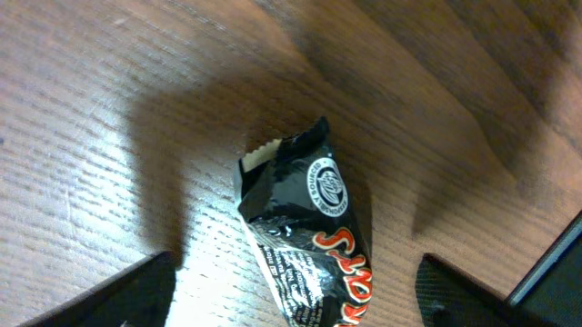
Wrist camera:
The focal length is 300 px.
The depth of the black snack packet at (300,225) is 72 millimetres.
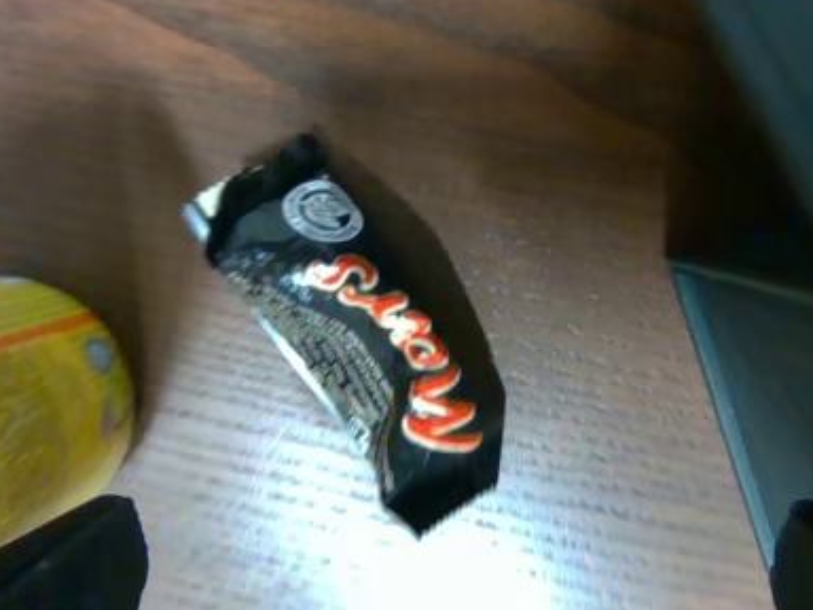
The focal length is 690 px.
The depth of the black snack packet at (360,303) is 132 millimetres.
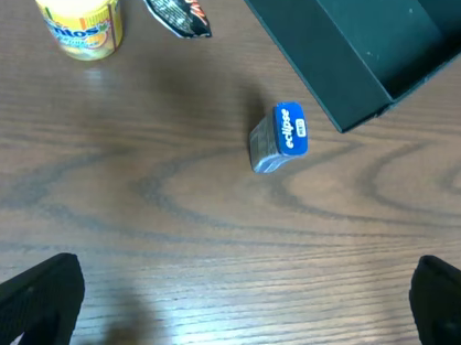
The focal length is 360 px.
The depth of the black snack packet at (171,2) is 323 millimetres.
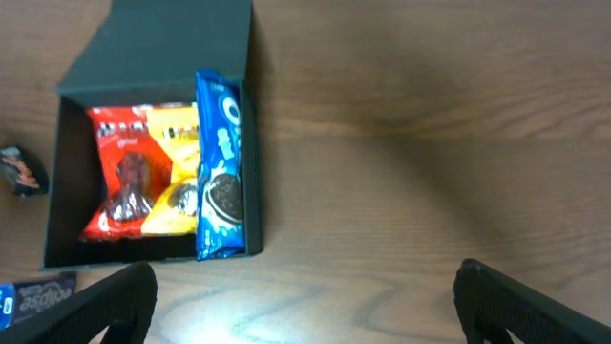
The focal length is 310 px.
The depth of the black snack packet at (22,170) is 366 millimetres.
